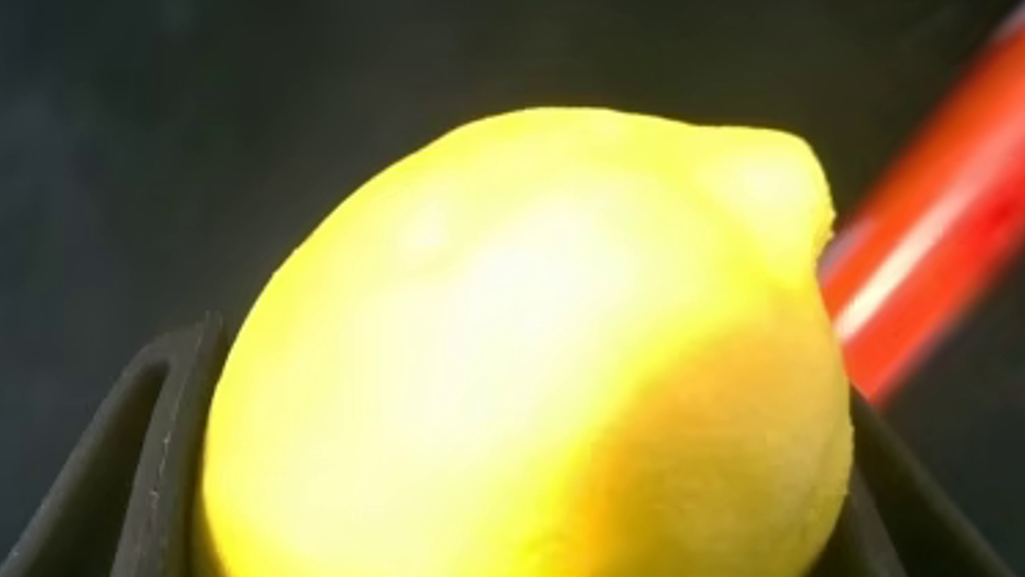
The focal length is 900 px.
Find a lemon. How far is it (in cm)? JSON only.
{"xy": [526, 430], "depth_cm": 7.1}
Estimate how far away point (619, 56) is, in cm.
19.0
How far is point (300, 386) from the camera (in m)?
0.083
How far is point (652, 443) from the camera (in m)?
0.072
